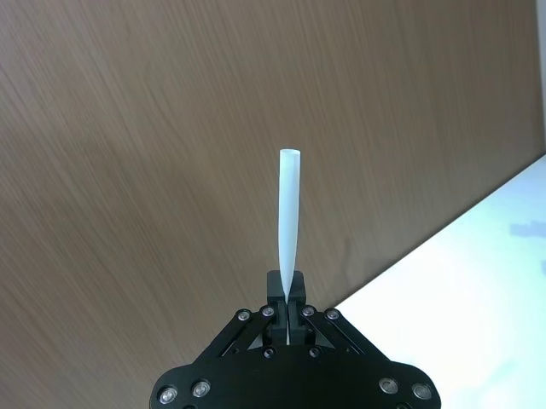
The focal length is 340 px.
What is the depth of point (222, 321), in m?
0.421
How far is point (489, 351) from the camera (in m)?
0.351
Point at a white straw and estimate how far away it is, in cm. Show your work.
Location: (288, 175)
Edge pixels: (286, 300), (290, 149)
Apparent size = √((290 - 286)² + (300 - 149)²) = 151 px
Real size ≈ 7.1 cm
Depth = focal length × real size / apparent size = 340 × 7.1 / 151 = 16.0 cm
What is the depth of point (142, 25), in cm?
32.1
